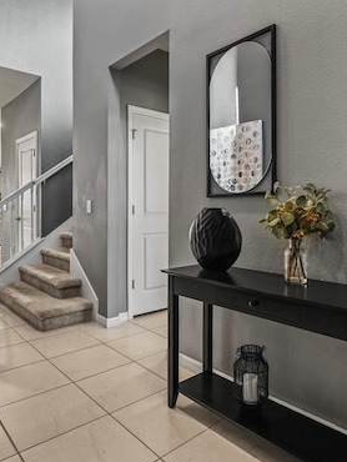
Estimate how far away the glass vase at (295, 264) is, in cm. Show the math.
Opposite edges: (295, 237), (296, 284)
Real size ≈ 21.3 cm
Size in the image = sqrt((296 - 295)^2 + (284 - 237)^2) = 47 px
Focal length ≈ 360 px
Depth = focal length * real size / size in the image = 360 * 21.3 / 47 = 163.1 cm
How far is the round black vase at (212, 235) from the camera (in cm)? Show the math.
Opposite edges: (215, 207), (215, 272)
Real size ≈ 34.2 cm
Size in the image = 272 - 207 = 65 px
Depth = focal length * real size / size in the image = 360 * 34.2 / 65 = 189.4 cm
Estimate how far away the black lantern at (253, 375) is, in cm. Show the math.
Opposite edges: (251, 344), (251, 406)
Real size ≈ 31.0 cm
Size in the image = 406 - 344 = 62 px
Depth = focal length * real size / size in the image = 360 * 31.0 / 62 = 180.0 cm
